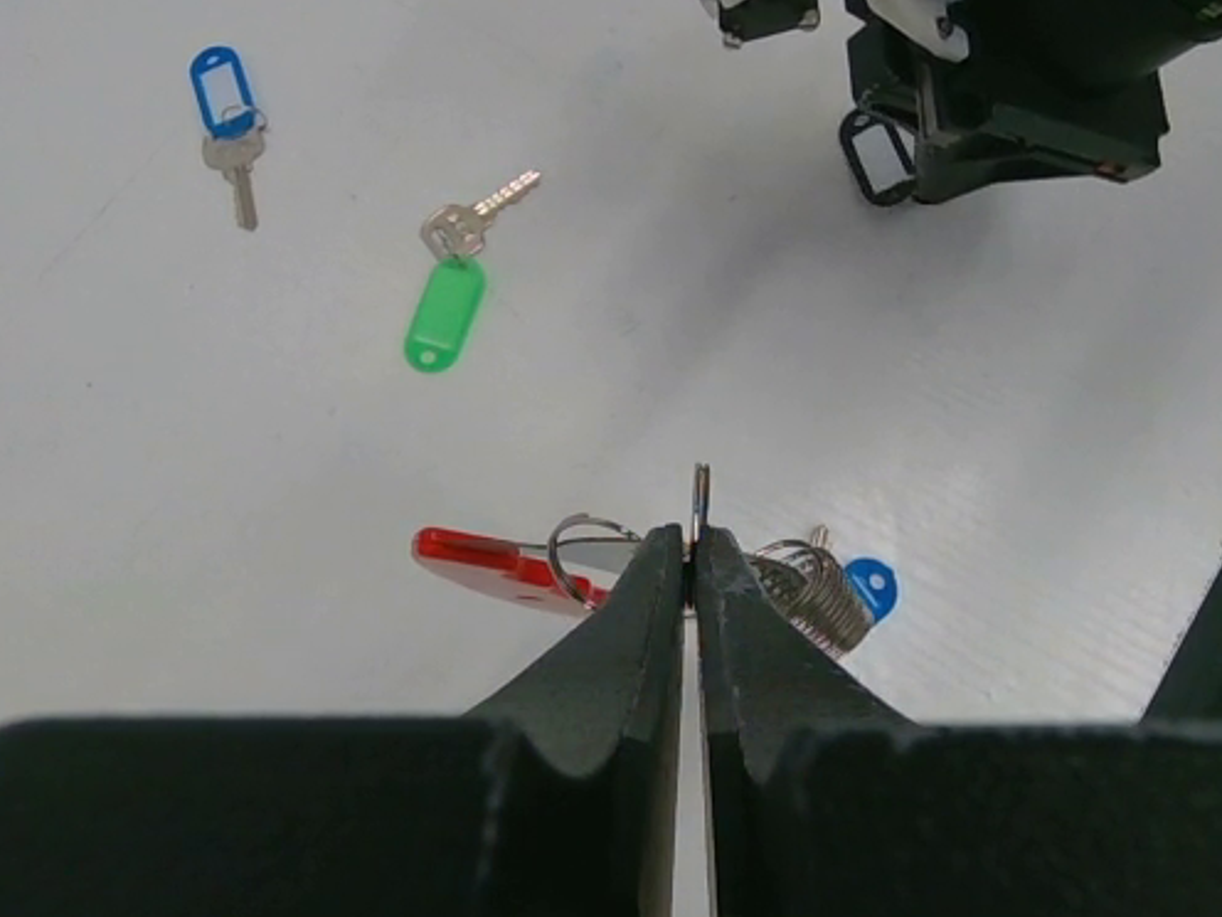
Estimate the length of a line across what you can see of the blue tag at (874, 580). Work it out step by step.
Physical size ~ 2.1 cm
Edges: (861, 557), (892, 610)
Apparent size = sqrt((892 - 861)**2 + (610 - 557)**2) = 61 px
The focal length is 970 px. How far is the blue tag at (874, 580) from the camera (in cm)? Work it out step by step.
Depth = focal length * physical size / apparent size = 970 * 2.1 / 61 = 33.4 cm
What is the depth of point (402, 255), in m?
0.386
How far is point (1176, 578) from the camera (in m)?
0.337
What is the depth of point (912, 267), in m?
0.375
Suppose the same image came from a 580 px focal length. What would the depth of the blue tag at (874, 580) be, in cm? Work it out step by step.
Depth = focal length * physical size / apparent size = 580 * 2.1 / 61 = 20.0 cm
